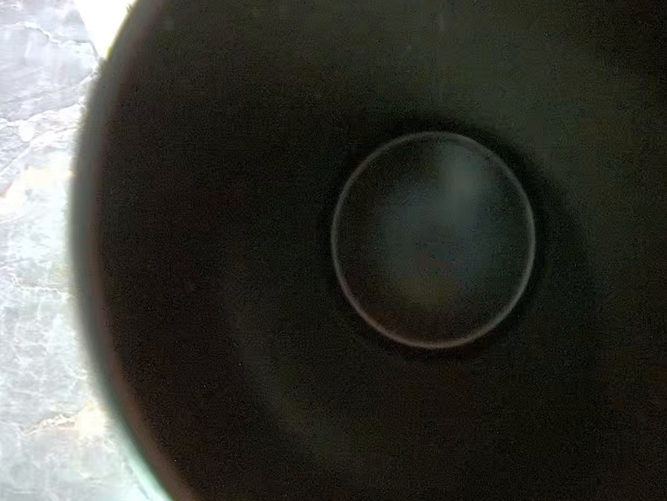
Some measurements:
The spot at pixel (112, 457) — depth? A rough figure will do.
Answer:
roughly 180mm
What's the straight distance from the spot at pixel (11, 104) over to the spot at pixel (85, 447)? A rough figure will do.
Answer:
roughly 165mm
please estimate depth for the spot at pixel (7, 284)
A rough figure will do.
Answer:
roughly 209mm
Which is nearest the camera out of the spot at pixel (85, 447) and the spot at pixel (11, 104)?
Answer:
the spot at pixel (85, 447)
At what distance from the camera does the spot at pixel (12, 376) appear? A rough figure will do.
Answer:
roughly 203mm
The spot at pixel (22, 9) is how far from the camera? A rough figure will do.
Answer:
roughly 223mm
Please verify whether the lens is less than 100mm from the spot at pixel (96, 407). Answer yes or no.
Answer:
no
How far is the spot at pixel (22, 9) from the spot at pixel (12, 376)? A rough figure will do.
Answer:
roughly 178mm
